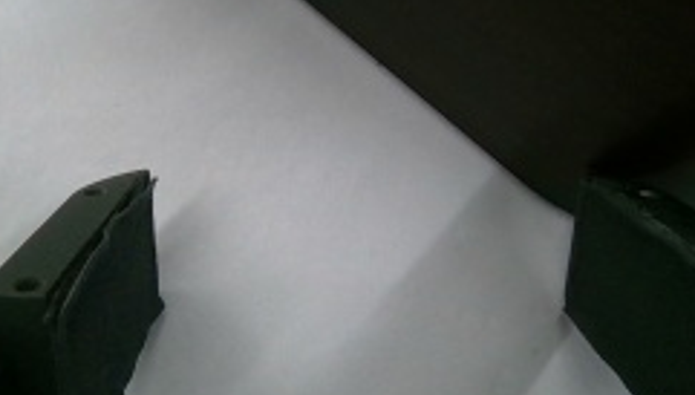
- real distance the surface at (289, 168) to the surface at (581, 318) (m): 0.054
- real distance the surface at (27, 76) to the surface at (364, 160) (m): 0.067
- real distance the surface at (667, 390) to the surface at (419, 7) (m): 0.065
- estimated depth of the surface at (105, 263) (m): 0.073
